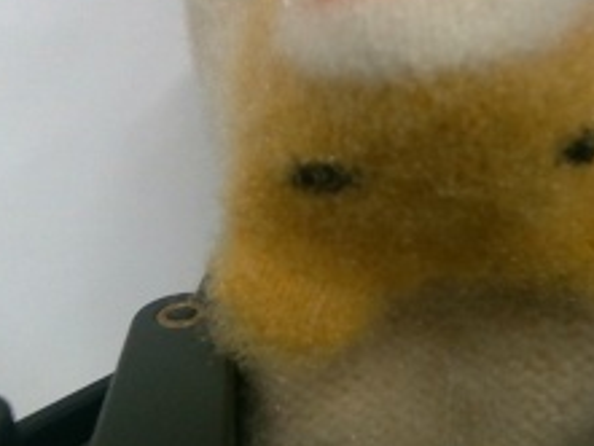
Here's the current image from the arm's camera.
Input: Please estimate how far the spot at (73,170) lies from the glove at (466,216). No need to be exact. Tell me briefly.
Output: Estimated: 155 mm.
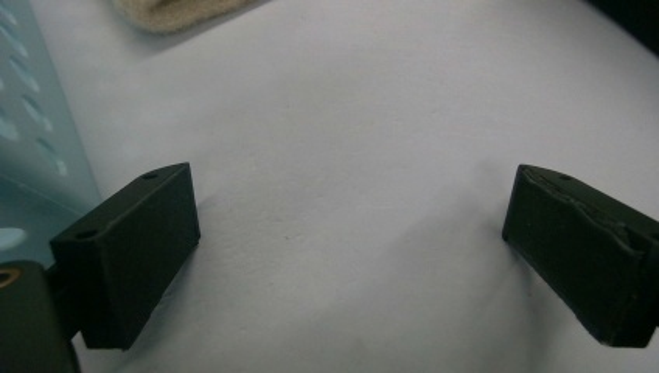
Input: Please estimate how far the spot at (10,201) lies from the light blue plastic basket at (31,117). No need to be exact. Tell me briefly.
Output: Estimated: 26 mm.
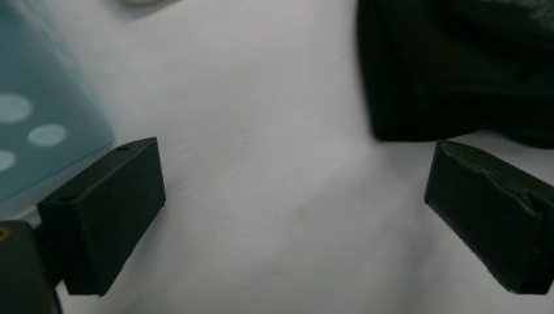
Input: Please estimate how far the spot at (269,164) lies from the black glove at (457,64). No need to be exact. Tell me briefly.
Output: Estimated: 84 mm.
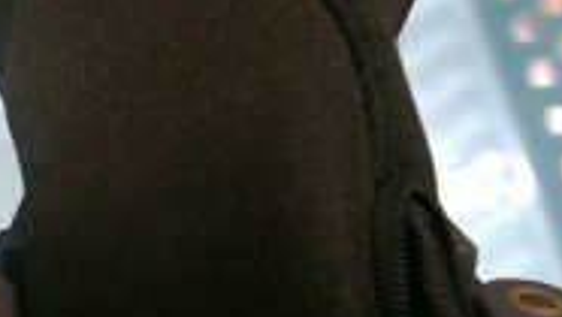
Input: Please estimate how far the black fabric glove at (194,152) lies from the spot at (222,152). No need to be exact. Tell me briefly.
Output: Estimated: 3 mm.
